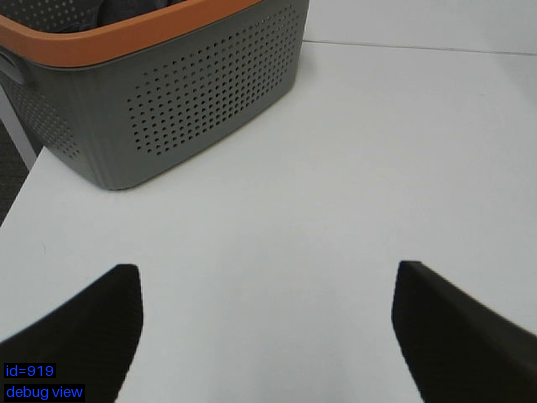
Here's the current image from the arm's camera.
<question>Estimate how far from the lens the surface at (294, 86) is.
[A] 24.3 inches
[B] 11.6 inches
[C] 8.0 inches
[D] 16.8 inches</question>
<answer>[A]</answer>
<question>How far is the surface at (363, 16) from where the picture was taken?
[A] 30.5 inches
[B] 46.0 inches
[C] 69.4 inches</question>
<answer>[A]</answer>
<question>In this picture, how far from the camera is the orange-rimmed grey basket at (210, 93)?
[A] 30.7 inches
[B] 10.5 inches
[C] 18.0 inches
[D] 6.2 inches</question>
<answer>[C]</answer>
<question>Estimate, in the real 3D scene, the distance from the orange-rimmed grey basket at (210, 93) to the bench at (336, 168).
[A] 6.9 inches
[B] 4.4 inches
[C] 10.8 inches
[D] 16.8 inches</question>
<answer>[A]</answer>
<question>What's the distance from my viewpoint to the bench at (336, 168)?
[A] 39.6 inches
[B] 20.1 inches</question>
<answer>[B]</answer>
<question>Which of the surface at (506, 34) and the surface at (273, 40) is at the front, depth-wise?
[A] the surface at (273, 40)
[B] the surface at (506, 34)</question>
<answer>[A]</answer>
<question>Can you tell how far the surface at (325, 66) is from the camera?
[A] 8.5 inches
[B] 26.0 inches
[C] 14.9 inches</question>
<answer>[B]</answer>
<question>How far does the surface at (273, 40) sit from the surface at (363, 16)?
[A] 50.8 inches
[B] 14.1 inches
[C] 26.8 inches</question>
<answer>[B]</answer>
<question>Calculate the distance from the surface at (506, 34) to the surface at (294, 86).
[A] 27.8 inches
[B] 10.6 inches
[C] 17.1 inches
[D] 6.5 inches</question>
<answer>[C]</answer>
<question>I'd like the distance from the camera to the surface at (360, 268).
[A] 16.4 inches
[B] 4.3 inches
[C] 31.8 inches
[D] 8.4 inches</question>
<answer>[A]</answer>
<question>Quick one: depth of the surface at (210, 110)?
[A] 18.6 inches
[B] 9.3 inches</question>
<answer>[A]</answer>
